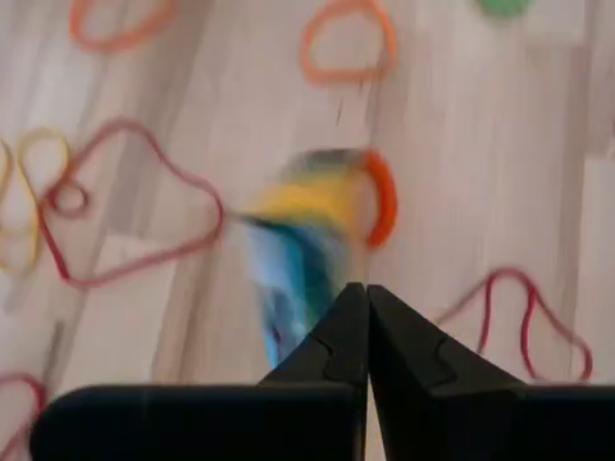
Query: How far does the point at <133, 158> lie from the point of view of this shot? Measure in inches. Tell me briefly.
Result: Around 9.5 inches.
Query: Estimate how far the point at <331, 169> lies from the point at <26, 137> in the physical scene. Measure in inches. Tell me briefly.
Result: Roughly 6.8 inches in a straight line.
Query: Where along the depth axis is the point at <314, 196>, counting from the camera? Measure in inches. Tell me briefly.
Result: 9.4 inches, roughly.
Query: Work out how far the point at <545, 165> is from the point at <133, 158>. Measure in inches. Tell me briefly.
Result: It comes to 9.7 inches.
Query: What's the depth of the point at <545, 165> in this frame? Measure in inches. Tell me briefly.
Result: The point at <545, 165> sits about 9.8 inches away.
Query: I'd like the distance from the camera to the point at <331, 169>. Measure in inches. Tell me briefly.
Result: That's 9.6 inches.
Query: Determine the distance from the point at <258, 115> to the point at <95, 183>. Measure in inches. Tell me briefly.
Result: The distance is about 3.9 inches.
